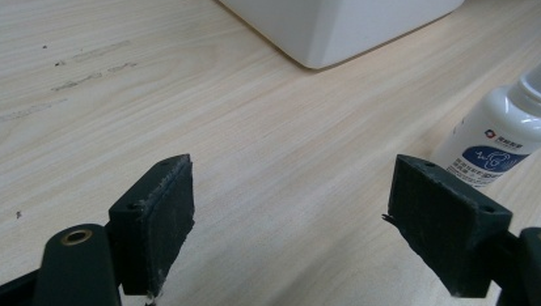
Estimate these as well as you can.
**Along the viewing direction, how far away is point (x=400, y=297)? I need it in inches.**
~4.8 inches

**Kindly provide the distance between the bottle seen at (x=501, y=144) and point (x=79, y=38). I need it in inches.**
~10.4 inches

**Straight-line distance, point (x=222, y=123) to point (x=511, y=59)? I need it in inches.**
~10.4 inches

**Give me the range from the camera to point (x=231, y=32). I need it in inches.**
~8.9 inches

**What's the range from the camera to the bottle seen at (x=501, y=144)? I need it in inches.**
~4.9 inches

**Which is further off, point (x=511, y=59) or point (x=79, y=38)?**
point (x=511, y=59)

